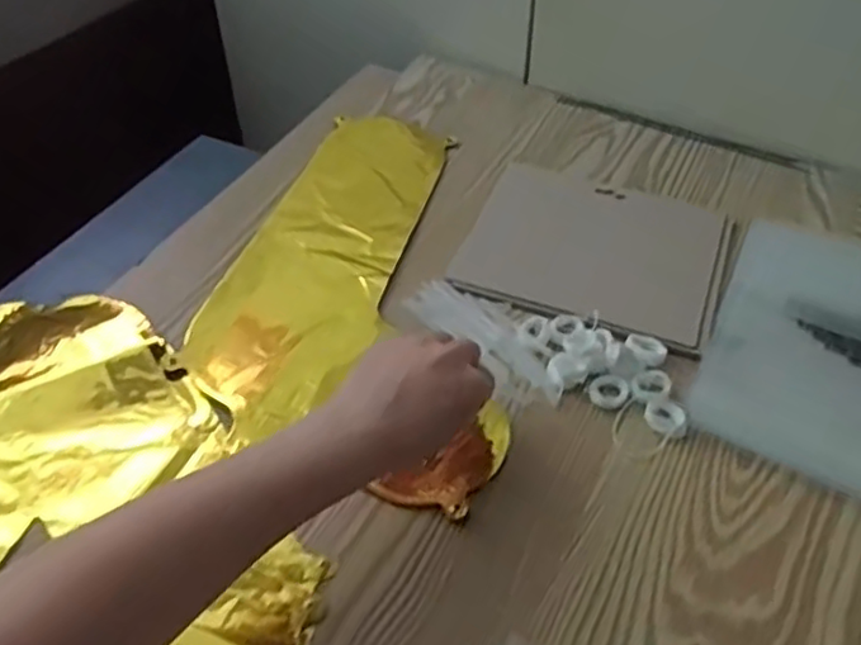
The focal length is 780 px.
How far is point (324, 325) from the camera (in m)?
0.61
